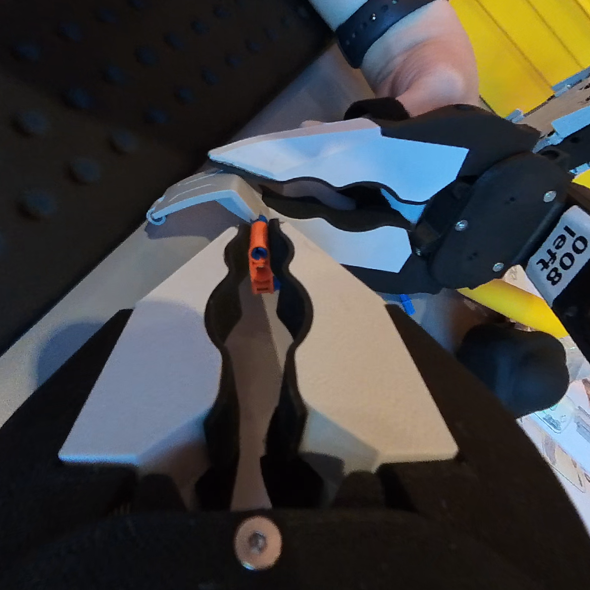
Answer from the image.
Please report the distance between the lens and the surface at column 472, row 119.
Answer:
0.153 metres or so.
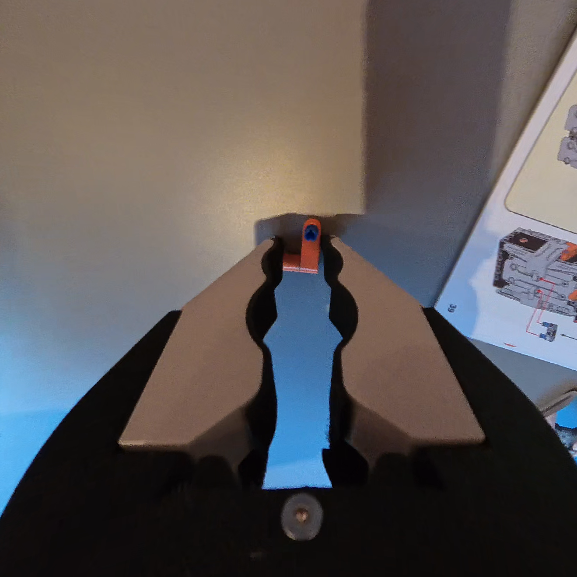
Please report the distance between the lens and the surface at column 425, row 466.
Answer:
0.062 metres or so.
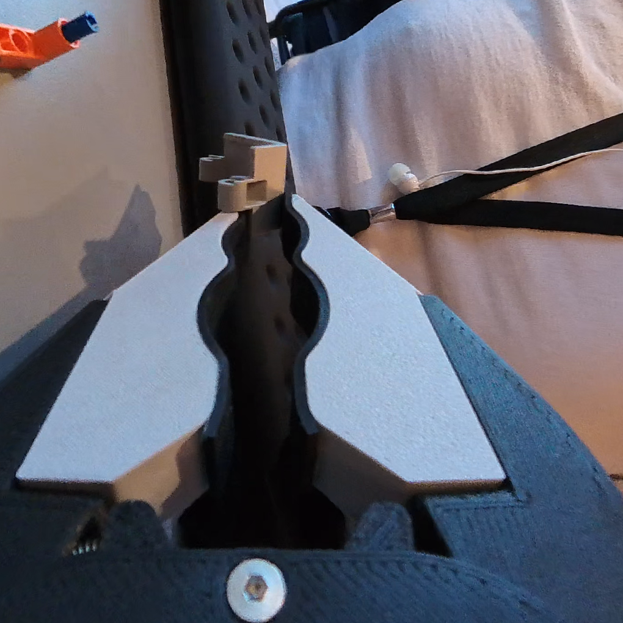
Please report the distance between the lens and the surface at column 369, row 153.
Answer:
0.289 metres or so.
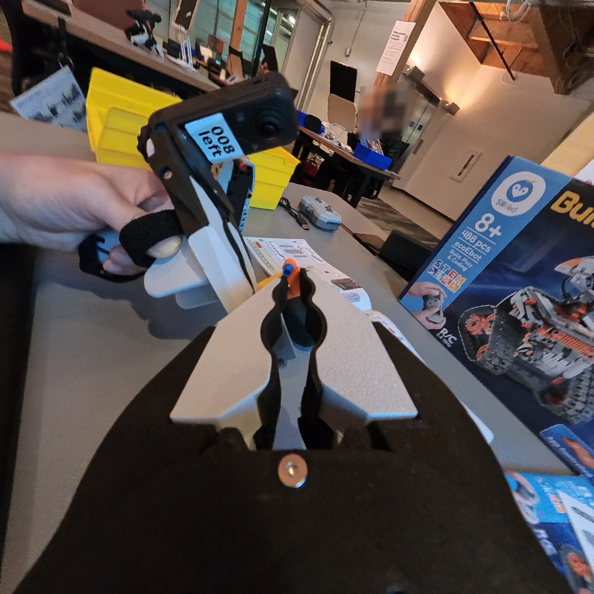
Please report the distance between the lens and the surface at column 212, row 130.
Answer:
0.185 metres or so.
